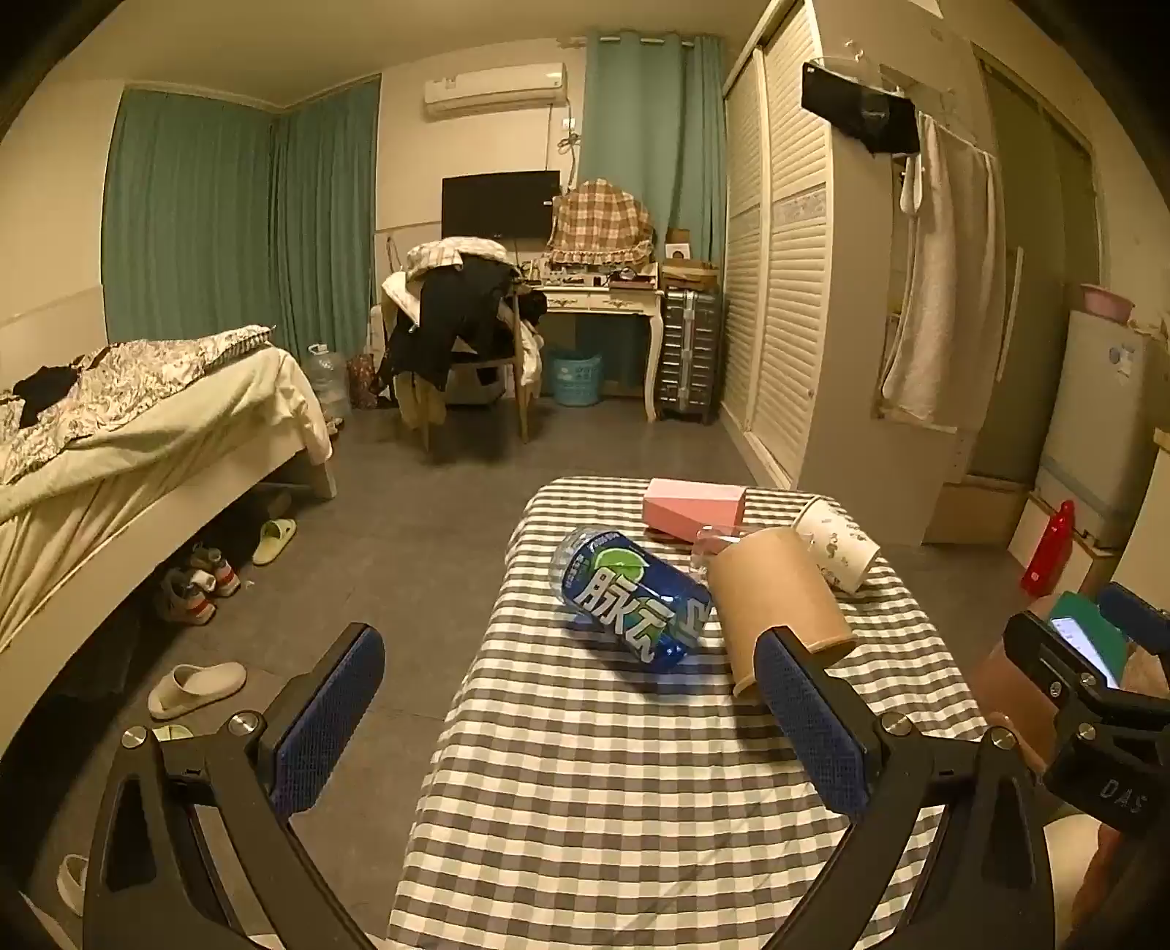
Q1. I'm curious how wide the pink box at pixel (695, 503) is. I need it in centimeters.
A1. 5.9 cm, roughly.

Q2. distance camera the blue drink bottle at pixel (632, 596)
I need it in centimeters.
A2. The blue drink bottle at pixel (632, 596) sits about 28.6 cm away.

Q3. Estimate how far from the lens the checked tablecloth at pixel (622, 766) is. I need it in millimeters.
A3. About 230 mm.

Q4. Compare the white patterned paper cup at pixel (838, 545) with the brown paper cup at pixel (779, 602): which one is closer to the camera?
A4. Going with the brown paper cup.

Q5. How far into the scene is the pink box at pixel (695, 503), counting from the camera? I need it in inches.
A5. Around 16.5 in.

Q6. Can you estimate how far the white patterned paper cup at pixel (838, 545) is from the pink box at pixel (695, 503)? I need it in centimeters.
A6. Approximately 14.3 cm.

